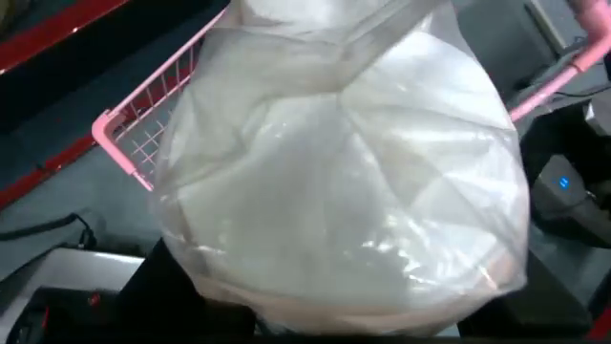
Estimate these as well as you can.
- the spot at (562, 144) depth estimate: 1.27 meters
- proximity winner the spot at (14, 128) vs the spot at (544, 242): the spot at (14, 128)
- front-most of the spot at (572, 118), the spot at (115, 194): the spot at (115, 194)
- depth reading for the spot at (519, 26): 1.49 meters
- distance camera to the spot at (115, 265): 0.84 meters
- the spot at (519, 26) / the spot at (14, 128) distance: 2.08 meters
